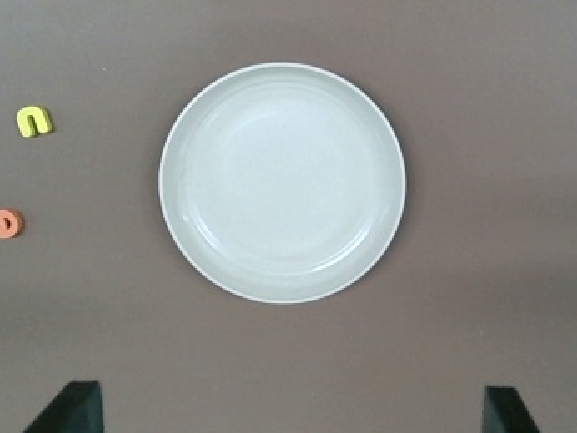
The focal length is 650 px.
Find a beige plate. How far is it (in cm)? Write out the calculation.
Position in the image: (282, 184)
Edges: (159, 184), (406, 184)
Span in the image = 406 - 159 = 247 px
Actual span ≈ 20.0 cm
Depth = focal length * actual span / span in the image = 650 * 20.0 / 247 = 52.6 cm
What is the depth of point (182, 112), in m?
0.509
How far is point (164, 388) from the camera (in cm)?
57.7
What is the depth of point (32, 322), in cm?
56.6
